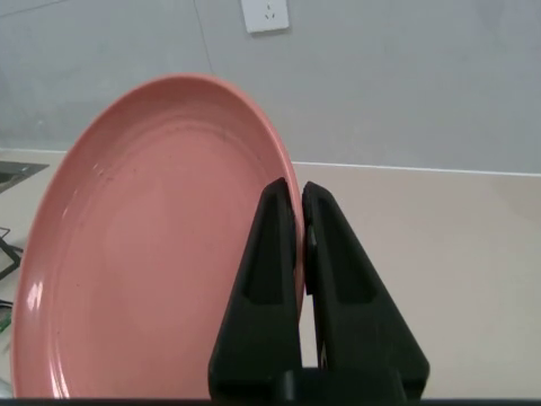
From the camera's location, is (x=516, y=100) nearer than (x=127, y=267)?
No

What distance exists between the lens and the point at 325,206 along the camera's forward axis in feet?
0.342

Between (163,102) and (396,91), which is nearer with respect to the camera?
(163,102)

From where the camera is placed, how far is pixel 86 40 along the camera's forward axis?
0.869 meters

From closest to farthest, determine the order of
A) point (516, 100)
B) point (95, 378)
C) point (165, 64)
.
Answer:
1. point (95, 378)
2. point (516, 100)
3. point (165, 64)

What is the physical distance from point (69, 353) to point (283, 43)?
62.2 centimetres

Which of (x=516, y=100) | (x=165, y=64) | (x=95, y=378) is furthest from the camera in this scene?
(x=165, y=64)

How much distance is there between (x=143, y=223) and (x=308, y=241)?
0.327ft

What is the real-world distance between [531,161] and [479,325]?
1.145 ft

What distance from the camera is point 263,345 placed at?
0.069 metres

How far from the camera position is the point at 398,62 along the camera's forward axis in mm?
601

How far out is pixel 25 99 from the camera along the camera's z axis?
1120mm

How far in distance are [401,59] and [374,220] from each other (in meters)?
0.265

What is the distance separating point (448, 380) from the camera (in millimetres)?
355

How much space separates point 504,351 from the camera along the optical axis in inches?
14.56

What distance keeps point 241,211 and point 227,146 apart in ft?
0.095

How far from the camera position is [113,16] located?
31.39 inches

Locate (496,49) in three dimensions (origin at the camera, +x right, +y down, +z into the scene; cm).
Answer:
(32.9, -22.5, 53.6)

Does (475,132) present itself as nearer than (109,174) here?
No

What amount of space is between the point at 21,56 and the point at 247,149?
115.5 cm

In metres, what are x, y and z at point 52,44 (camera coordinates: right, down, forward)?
(-0.553, -0.401, 0.927)

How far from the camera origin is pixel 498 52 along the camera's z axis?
1.759ft

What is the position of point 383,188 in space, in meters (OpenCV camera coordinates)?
(0.198, -0.024, 0.648)
